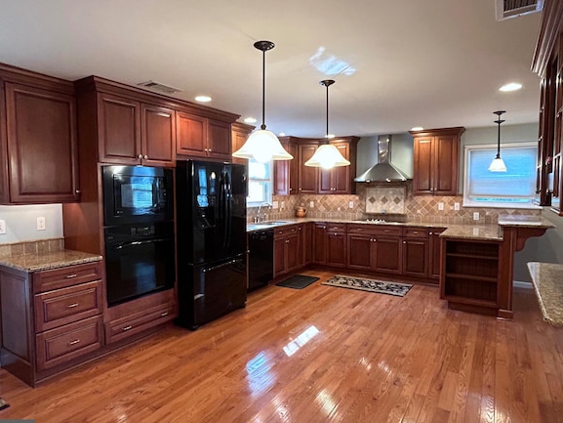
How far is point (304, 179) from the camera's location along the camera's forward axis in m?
6.75

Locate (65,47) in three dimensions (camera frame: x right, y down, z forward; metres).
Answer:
(-1.39, -1.06, 2.32)

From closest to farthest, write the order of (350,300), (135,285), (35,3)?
(35,3)
(135,285)
(350,300)

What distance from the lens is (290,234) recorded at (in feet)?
18.9

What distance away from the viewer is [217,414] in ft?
7.65

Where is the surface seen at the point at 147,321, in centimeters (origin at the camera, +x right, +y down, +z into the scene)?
(-127, 105, 346)

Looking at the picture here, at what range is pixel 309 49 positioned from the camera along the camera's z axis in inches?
95.9

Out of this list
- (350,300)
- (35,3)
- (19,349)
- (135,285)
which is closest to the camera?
(35,3)

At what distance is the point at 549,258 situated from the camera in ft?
16.7

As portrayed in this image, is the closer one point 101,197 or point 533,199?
point 101,197

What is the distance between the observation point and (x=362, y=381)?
108 inches

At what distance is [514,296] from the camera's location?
490 cm

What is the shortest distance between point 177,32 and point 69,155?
1639 mm

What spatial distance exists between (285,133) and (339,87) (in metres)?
2.78

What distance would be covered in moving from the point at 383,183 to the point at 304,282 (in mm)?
2232

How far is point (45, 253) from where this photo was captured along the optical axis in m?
3.16

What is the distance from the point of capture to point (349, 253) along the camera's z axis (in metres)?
6.08

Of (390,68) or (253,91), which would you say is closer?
(390,68)

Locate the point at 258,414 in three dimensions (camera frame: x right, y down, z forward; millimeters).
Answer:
(-150, 1291, 2334)

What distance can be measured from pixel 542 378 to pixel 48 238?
4196mm

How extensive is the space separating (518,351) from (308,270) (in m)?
3.48

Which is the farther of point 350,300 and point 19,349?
point 350,300

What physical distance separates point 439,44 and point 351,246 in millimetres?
4042
